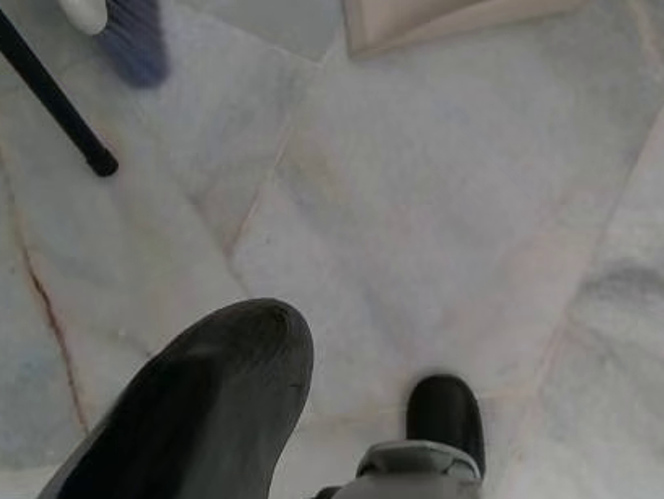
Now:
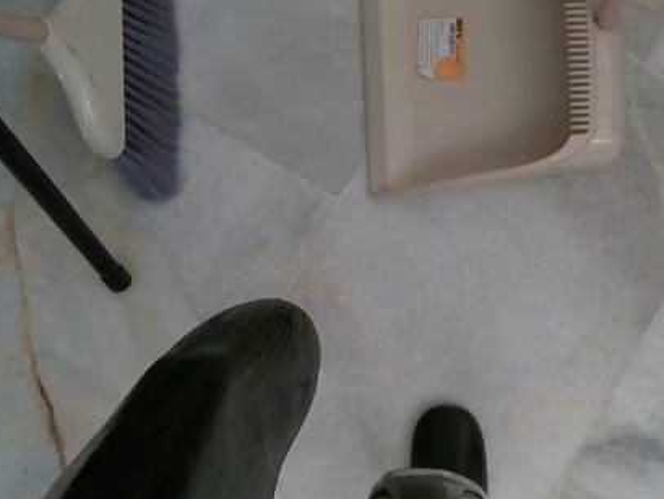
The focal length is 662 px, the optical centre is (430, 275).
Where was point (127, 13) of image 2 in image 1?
out of view
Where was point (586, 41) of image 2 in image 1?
out of view
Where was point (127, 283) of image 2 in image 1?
[114, 167]
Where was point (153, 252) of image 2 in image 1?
[137, 136]
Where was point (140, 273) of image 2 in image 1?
[127, 158]
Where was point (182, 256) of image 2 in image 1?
[167, 136]
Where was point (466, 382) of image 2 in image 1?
[462, 233]
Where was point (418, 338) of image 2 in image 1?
[410, 195]
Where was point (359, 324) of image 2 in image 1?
[350, 186]
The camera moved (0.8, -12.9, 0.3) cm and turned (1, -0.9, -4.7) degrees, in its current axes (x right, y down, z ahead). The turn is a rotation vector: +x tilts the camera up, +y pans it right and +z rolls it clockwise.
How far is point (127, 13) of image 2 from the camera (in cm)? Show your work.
Match in image 1: out of view, so can't triangulate
Estimated depth ~ 63.3 cm
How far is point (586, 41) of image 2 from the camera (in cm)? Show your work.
Match in image 1: out of view, so can't triangulate
Estimated depth ~ 56.1 cm
